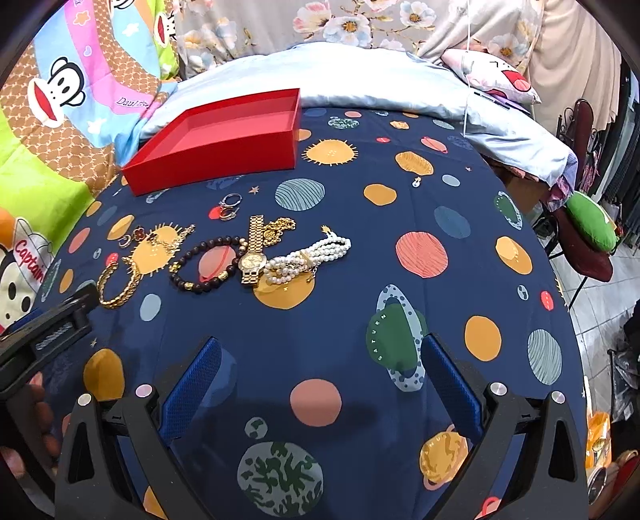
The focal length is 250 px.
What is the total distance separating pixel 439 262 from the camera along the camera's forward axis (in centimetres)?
18.8

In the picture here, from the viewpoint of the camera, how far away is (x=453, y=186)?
0.833ft

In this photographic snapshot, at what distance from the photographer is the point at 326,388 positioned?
13.7cm

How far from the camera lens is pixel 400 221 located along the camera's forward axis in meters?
0.22

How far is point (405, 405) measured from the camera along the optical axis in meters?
0.13

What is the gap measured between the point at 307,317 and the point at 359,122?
35.3 cm

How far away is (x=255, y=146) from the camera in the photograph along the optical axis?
0.785ft

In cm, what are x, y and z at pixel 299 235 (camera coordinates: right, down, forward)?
(-1.8, -2.9, 21.1)

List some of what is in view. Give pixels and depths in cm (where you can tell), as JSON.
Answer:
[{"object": "pearl bracelet", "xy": [306, 258]}, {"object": "dark bead bracelet", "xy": [208, 264]}, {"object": "green cushion", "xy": [590, 224]}, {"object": "gold watch", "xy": [254, 250], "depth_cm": 19.9}, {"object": "pale blue pillow", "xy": [360, 76], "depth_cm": 51.8}, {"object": "gold bangle", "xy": [116, 286]}]

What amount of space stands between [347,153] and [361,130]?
3.50 inches

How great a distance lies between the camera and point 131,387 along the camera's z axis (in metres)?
0.13

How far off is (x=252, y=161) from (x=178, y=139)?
0.26 metres

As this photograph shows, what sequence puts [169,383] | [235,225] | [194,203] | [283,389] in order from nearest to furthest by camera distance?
[169,383]
[283,389]
[235,225]
[194,203]

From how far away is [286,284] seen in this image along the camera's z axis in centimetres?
18.1

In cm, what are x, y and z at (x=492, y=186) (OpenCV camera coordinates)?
(22.8, -11.0, 26.0)

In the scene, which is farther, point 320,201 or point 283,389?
point 320,201

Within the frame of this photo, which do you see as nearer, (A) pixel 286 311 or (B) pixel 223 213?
(A) pixel 286 311

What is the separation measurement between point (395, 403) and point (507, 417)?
89 mm
